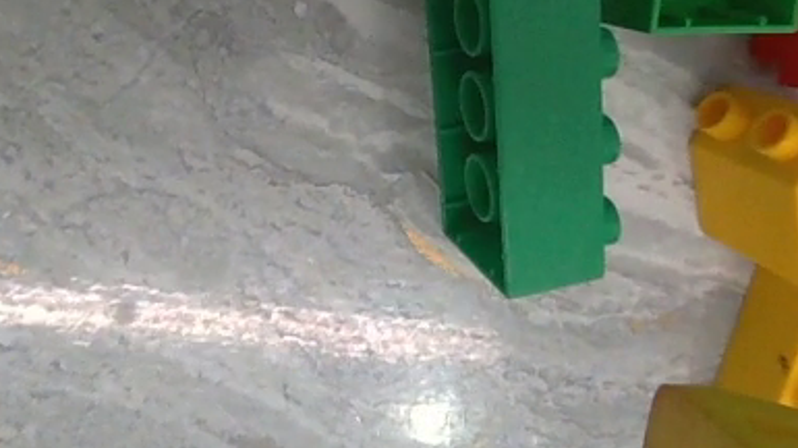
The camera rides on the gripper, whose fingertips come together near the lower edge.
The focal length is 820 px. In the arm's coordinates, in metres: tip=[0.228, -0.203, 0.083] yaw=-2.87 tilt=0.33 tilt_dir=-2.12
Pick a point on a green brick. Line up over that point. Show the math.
Green brick: at (521, 106)
Where the gripper would land: (226, 227)
Gap right in the picture ≈ 0.045 m
Gap up in the picture ≈ 0.029 m
Picture right, in the arm's axes = (cos(yaw), sin(yaw)) = (cos(-2.87), sin(-2.87)) = (-0.963, -0.268)
Picture up, in the arm's axes = (-sin(yaw), cos(yaw)) = (0.268, -0.963)
Move = gap right × picture right + gap up × picture up = 0.045 × (-0.963, -0.268) + 0.029 × (0.268, -0.963) = (-0.036, -0.040) m
New position = tip + move = (0.228, -0.203) + (-0.036, -0.040) = (0.192, -0.243) m
Length of the move = √((-0.036)² + (-0.040)²) = 0.054 m
Lined up before the move (within 0.02 m)? 0.054 ≥ 0.02, so no
